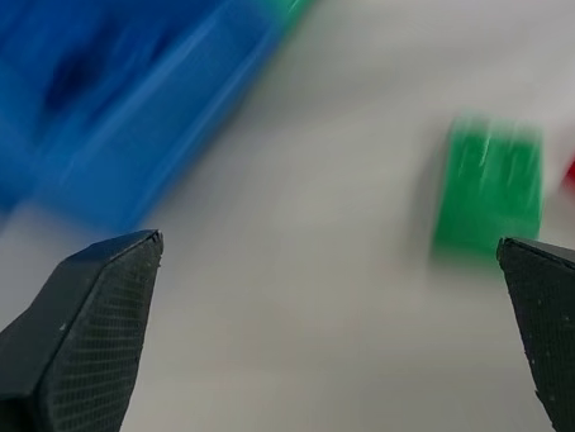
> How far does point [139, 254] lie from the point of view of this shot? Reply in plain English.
Roughly 9.0 cm.
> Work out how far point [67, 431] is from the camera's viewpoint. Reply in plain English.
Roughly 6.2 cm.
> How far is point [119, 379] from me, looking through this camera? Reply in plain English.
7.8 cm, roughly.
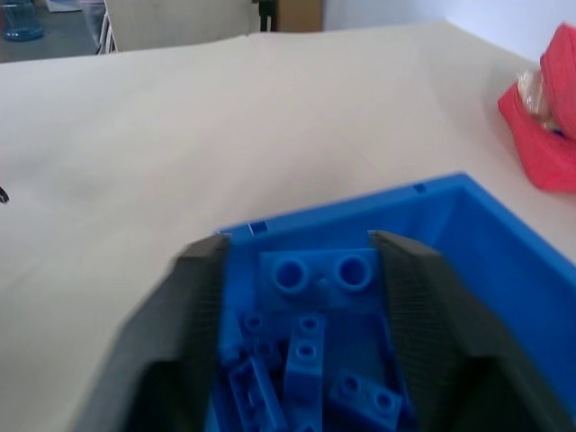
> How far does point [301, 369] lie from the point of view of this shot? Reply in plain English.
Roughly 15.0 cm.
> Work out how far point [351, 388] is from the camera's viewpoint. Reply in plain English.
Roughly 15.8 cm.
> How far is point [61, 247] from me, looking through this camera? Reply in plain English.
23.7 cm, roughly.
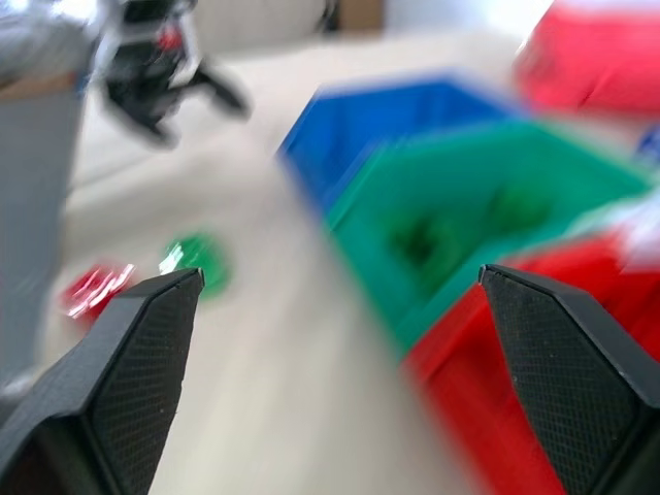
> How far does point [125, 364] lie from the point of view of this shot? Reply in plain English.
Roughly 6.2 cm.
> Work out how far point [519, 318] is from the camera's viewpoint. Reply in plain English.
Roughly 8.6 cm.
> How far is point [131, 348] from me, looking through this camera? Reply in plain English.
6.4 cm, roughly.
